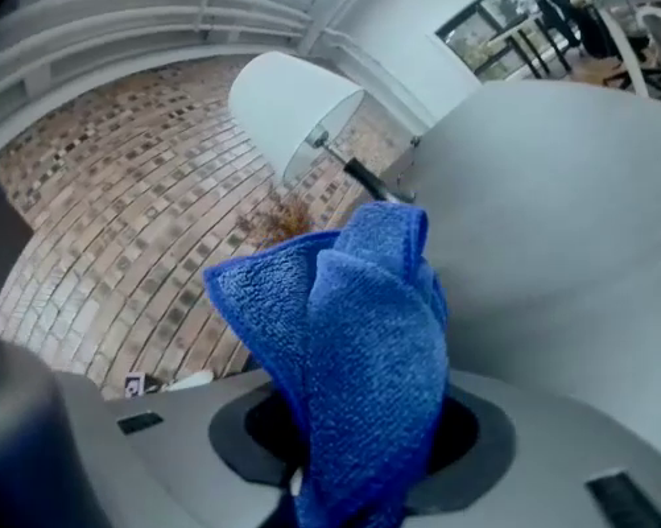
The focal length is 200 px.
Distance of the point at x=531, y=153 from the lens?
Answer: 135 millimetres
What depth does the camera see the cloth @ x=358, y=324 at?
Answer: 68 millimetres
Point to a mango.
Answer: I can't see the mango here.
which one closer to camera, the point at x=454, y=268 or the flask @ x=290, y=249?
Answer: I can't answer that: there isn't a flask in the photo.
